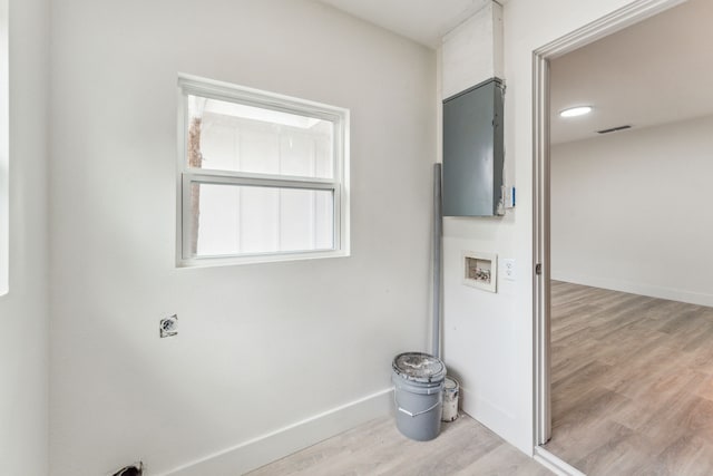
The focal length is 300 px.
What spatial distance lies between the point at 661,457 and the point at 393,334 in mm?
1585

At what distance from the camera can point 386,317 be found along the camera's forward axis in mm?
2051

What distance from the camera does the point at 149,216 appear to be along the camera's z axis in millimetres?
1351

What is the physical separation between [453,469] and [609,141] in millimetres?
5849

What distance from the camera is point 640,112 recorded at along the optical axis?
12.5ft

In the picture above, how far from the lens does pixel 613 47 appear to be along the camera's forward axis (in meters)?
2.28

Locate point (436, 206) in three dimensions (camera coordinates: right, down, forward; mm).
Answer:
(582, -228, 2188)

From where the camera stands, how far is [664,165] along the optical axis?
446cm

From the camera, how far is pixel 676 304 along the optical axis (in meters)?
4.30

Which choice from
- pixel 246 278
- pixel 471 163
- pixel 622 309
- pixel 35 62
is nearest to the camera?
pixel 35 62

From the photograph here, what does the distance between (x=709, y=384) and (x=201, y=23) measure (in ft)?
13.9

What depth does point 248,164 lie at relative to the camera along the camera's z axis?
167 cm

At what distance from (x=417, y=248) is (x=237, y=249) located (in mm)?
1218

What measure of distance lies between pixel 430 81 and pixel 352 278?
5.05 ft

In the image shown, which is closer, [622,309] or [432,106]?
[432,106]

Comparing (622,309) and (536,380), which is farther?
(622,309)

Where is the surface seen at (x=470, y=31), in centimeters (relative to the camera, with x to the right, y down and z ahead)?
(71, -129, 187)

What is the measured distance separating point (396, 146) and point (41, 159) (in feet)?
5.74

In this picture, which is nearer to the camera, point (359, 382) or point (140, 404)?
point (140, 404)

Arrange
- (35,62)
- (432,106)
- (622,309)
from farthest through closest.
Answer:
(622,309), (432,106), (35,62)

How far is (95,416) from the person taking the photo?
127 centimetres

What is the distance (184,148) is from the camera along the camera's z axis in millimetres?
1496

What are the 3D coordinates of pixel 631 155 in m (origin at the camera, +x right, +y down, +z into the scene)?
(4.41, -1.32, 4.80)
